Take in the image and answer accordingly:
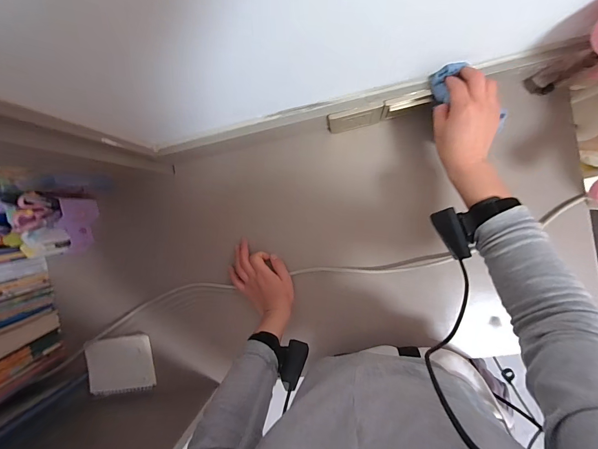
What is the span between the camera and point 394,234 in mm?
574

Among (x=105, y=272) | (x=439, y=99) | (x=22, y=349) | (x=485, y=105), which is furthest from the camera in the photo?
(x=105, y=272)

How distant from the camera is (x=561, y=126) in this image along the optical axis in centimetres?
51.0

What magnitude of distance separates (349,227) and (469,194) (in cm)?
23.6

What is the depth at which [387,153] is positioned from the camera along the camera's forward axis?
0.562 m

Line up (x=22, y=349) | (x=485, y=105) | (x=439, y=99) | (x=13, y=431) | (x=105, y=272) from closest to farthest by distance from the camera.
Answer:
(x=485, y=105), (x=439, y=99), (x=13, y=431), (x=22, y=349), (x=105, y=272)

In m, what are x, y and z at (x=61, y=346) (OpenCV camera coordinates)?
(-0.501, 0.257, 0.653)

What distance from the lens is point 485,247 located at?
1.252 ft

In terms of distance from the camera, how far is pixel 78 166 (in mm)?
569

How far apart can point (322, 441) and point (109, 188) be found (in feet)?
1.982

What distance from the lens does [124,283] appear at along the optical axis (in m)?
0.730

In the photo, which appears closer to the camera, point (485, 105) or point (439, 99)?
point (485, 105)

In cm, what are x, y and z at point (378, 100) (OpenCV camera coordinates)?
(12.1, -18.9, 47.2)

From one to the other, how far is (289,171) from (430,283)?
1.106 feet

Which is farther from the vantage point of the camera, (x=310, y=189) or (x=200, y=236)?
(x=200, y=236)

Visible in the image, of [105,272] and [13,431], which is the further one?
[105,272]

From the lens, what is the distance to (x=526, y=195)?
1.678ft

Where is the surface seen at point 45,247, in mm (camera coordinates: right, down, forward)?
(-446, 40, 544)

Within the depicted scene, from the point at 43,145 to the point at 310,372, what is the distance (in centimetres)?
56.0

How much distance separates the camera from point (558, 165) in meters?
0.507

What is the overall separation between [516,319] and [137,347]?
2.131 ft

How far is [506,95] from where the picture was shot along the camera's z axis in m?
0.515

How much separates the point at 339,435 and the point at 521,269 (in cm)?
25.9
